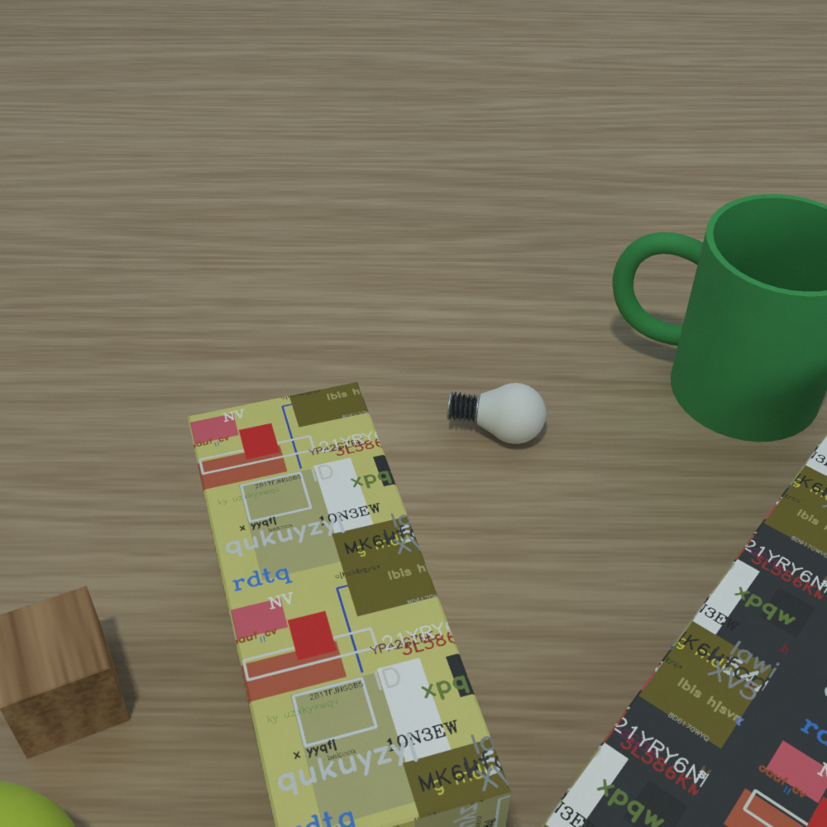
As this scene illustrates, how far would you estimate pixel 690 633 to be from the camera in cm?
37.1

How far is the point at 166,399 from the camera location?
20.49 inches

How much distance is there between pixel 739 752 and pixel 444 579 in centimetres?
14.5

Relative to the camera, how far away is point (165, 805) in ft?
1.254

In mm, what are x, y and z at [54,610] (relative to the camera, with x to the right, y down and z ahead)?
(-130, 71, 393)

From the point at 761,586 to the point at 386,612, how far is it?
14.0 centimetres

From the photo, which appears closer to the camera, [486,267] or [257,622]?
[257,622]

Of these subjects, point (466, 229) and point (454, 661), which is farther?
point (466, 229)

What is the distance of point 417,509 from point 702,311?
152 millimetres

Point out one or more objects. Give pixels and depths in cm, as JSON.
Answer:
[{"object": "bulb", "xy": [502, 411], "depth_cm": 48.4}]

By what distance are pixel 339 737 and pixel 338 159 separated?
0.433 m

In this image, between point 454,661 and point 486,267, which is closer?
point 454,661

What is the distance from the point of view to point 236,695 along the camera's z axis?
1.352ft

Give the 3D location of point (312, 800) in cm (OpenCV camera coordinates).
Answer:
(-2.7, 10.4, 29.4)

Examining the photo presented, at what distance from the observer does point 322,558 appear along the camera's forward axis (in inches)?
13.74

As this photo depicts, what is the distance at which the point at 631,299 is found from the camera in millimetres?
515

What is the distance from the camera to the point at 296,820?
0.950 feet

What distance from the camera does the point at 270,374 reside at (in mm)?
533
